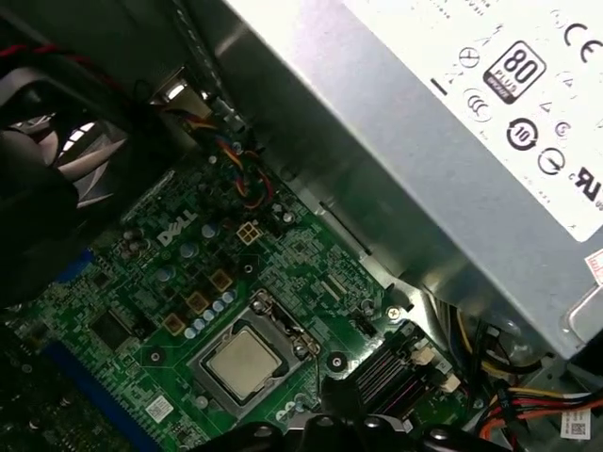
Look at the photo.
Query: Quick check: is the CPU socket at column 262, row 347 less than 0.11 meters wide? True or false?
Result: true
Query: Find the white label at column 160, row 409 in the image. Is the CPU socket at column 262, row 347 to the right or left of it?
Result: right
